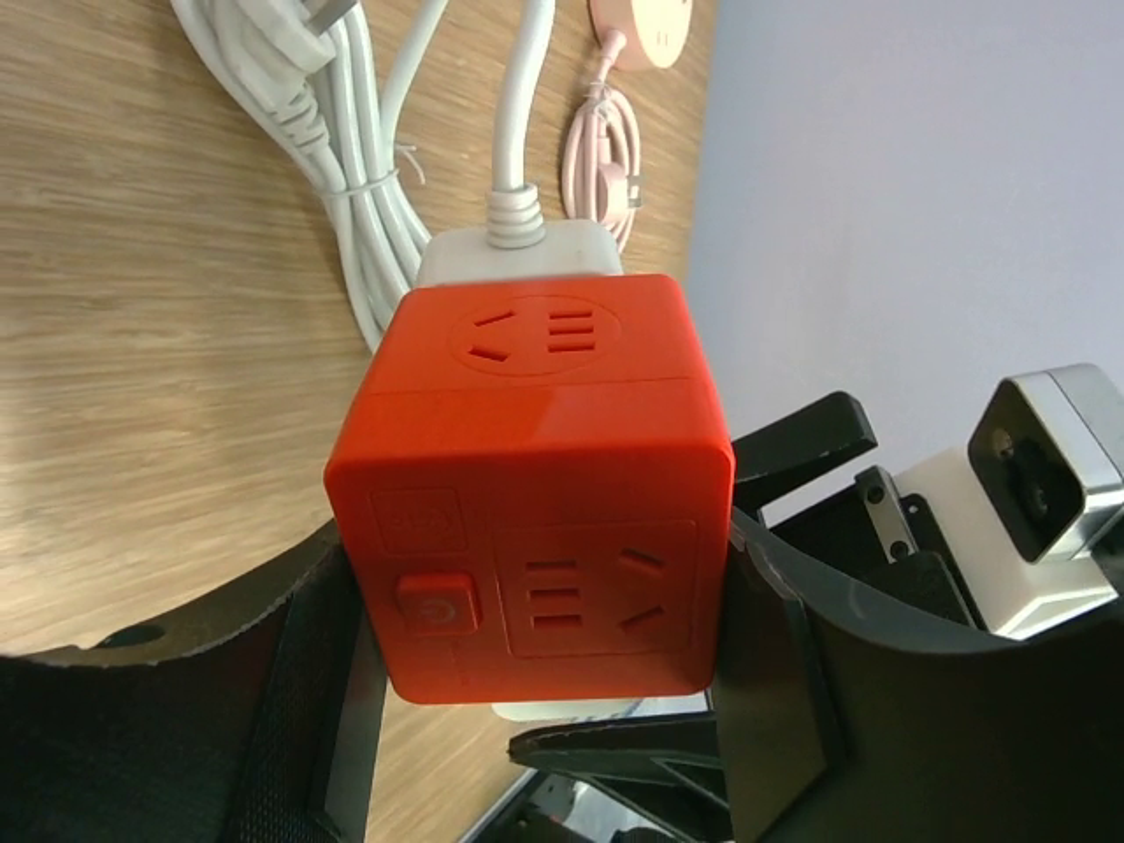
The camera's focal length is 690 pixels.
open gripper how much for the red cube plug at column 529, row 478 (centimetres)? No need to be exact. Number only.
6
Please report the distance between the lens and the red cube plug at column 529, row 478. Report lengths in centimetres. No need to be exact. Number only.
10
